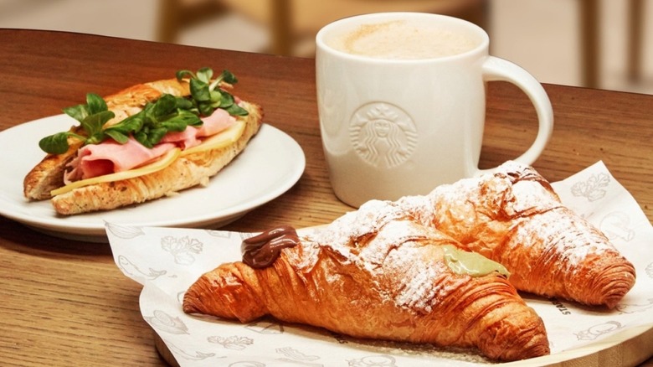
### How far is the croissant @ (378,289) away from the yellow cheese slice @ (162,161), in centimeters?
I'd say 20.8 centimetres.

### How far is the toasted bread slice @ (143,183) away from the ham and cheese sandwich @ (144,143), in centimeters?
I'd say 3.2 centimetres.

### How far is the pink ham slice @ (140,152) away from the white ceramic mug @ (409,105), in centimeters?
I'd say 15.6 centimetres.

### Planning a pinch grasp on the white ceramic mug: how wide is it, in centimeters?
Around 9.7 centimetres across.

